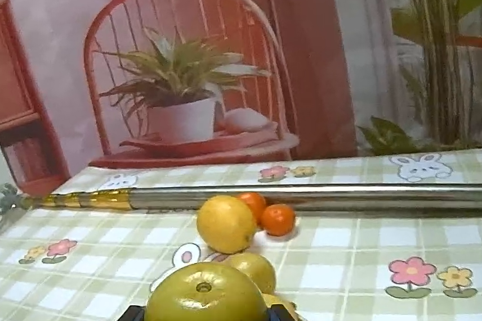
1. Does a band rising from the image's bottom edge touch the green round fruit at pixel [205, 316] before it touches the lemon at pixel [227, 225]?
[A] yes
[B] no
A
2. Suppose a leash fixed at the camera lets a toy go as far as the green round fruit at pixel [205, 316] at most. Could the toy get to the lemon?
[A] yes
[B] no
B
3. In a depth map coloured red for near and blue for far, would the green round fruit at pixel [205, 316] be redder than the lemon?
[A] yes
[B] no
A
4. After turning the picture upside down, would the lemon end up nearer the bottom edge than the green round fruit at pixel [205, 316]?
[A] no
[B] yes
B
